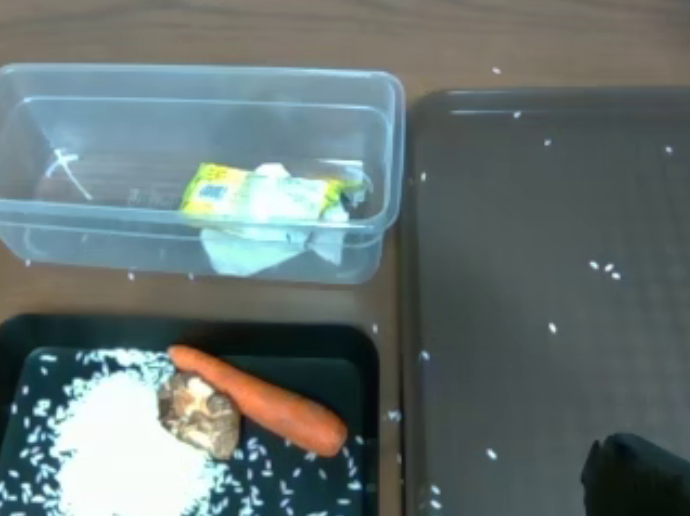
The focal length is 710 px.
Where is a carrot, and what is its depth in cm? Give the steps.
Location: (272, 406)
Endpoints: (172, 357), (343, 442)
Size in the image = √((343 − 172)² + (442 − 357)²) = 191 px
Real size ≈ 13.0 cm
Distance = focal length × real size ÷ size in the image = 710 × 13.0 ÷ 191 = 48.3 cm
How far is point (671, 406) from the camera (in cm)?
44.7
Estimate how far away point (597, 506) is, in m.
0.094
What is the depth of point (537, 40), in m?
0.630
